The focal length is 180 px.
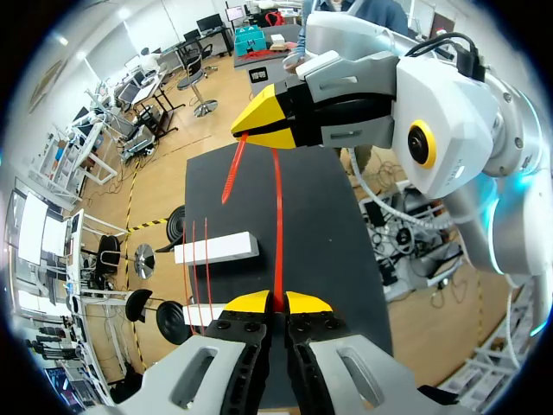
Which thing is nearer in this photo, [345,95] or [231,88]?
[345,95]

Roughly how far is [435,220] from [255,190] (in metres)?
1.167

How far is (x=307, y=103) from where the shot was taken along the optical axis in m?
0.104

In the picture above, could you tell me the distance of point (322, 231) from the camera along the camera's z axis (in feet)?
2.065

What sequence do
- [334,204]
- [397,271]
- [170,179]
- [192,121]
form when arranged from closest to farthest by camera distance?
[334,204], [397,271], [170,179], [192,121]

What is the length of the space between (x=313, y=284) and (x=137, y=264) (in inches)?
74.59

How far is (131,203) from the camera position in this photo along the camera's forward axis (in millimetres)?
1759

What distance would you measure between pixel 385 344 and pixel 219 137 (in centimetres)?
223.1

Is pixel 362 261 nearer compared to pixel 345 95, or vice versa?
pixel 345 95

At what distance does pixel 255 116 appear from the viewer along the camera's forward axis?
0.374 ft

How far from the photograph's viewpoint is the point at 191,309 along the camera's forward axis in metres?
0.477

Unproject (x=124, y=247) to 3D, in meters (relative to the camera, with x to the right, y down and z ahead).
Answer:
(-1.858, 0.405, 1.568)

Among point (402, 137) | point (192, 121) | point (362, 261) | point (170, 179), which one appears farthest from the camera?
point (192, 121)

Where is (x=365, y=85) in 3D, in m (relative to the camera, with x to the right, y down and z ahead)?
(0.055, -0.083, 0.087)

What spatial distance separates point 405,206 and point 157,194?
236.4 centimetres

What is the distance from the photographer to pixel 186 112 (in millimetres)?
2182

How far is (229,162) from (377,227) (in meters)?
1.115

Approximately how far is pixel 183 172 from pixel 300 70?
2028 mm

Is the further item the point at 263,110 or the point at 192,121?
the point at 192,121

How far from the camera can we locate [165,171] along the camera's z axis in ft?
5.986

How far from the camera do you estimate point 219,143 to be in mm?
1834

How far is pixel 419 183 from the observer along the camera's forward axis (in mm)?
88

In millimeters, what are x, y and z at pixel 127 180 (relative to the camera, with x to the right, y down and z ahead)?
(-2201, -482, 1915)
